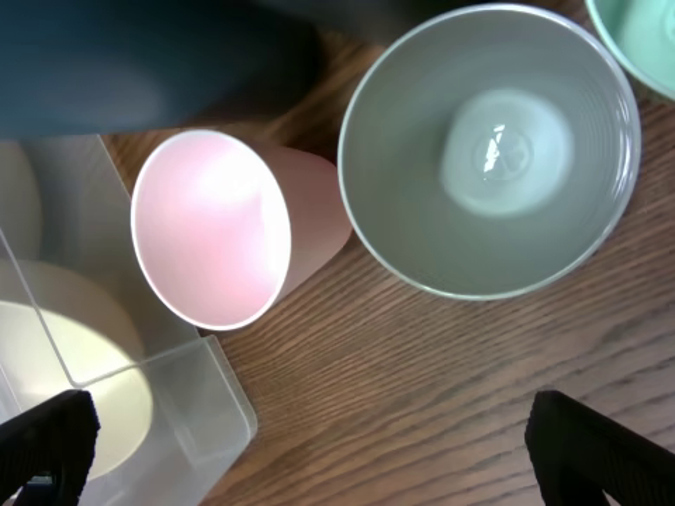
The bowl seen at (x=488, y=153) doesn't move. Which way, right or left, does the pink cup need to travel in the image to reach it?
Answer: right
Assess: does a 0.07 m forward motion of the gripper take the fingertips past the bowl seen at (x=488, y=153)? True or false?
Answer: false
